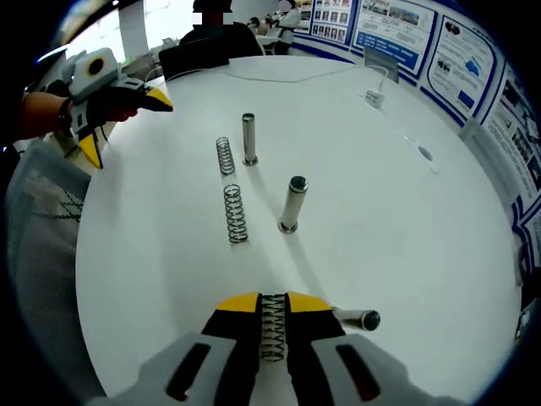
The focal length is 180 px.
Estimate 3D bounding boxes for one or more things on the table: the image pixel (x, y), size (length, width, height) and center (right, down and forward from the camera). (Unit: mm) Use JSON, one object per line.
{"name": "silver metal pin", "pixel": [287, 222], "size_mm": [13, 12, 58], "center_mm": [15, 6, 127]}

